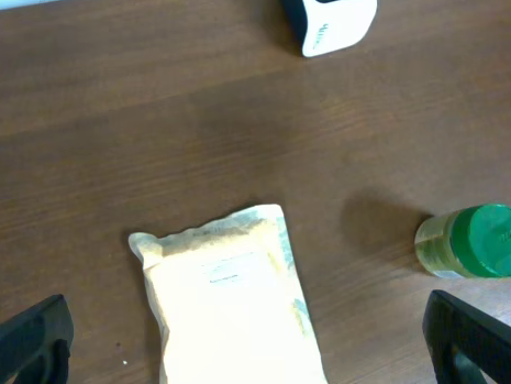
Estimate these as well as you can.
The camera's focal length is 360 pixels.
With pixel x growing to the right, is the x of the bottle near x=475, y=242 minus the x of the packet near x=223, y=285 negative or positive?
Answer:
positive
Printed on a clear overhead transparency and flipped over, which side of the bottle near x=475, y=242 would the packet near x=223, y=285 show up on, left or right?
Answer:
right
